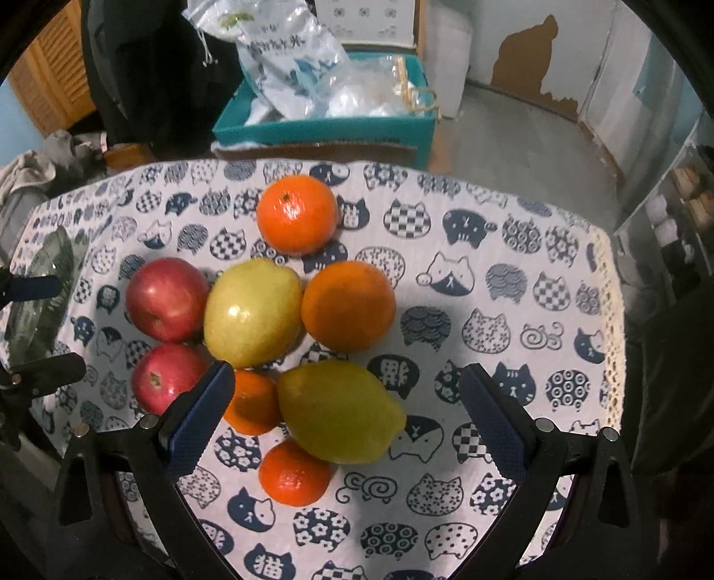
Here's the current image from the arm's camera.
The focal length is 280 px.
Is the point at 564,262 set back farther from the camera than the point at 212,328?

yep

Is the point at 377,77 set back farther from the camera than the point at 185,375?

yep

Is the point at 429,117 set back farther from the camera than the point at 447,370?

yep

